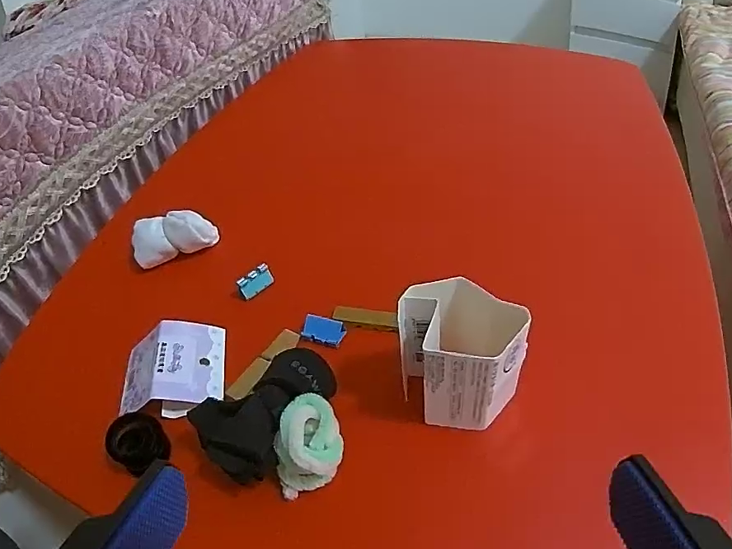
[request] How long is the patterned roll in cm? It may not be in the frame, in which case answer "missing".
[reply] missing
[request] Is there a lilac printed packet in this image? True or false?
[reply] True
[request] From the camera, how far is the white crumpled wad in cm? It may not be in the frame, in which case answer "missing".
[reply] 36.6
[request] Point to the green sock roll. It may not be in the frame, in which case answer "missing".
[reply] (311, 440)
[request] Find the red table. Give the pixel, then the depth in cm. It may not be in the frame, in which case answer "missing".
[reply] (478, 135), 47.5 centimetres
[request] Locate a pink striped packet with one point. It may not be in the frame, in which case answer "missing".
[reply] missing
